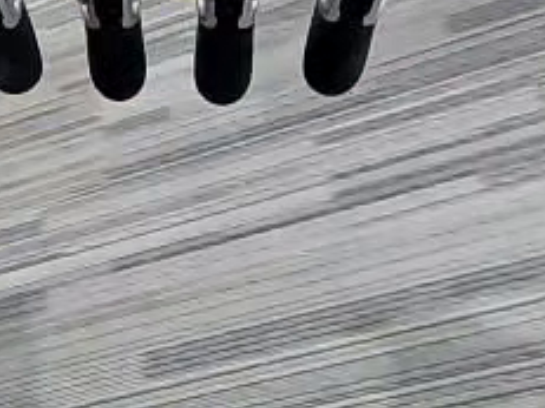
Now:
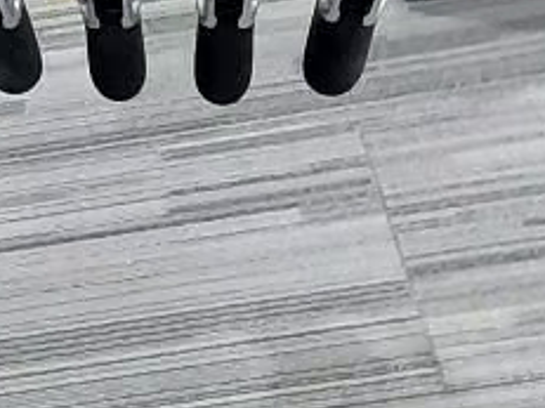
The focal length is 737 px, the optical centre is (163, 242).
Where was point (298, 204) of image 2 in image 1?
[476, 170]
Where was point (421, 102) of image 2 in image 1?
out of view
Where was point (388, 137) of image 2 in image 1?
out of view
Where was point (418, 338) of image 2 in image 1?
out of view
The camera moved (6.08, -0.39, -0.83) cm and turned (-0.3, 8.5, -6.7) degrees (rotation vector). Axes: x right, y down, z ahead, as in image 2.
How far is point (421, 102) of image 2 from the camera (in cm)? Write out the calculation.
In image 1: out of view, so can't triangulate
Depth by eye ≈ 77.8 cm
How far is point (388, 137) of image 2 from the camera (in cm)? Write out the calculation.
In image 1: out of view, so can't triangulate
Depth by eye ≈ 75.7 cm
